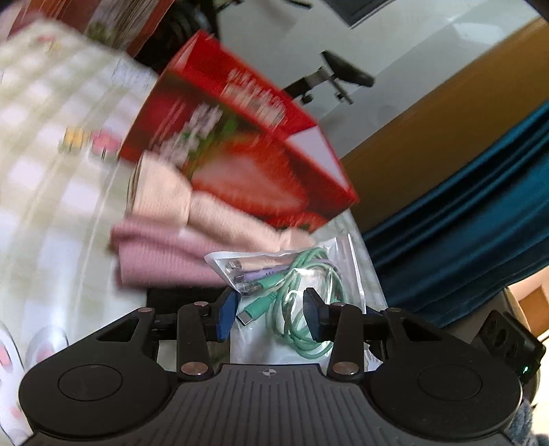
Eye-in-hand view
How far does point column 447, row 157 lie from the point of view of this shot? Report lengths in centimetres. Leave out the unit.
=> 74.2
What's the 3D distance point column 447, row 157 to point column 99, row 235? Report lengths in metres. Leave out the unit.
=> 1.004
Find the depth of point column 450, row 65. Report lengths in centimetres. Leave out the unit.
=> 65.6
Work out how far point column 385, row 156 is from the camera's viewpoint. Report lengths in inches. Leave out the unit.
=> 30.9
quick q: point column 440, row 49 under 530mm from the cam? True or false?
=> false
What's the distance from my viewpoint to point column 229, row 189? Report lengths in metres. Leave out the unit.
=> 0.306
